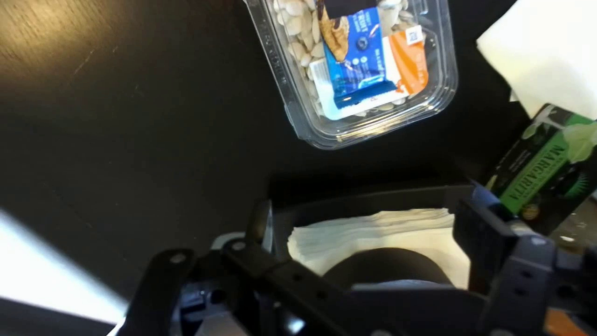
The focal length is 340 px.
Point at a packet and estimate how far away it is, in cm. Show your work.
Position in the image: (349, 27)
Endpoints: (325, 55), (381, 41)
Span in the image = √((381 − 325)² + (55 − 41)²) = 58 px
Physical span ≈ 4.3 cm
Depth = focal length × physical span / span in the image = 340 × 4.3 / 58 = 25.2 cm
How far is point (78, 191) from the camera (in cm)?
36.6
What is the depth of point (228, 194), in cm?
38.2
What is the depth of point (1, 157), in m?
0.345
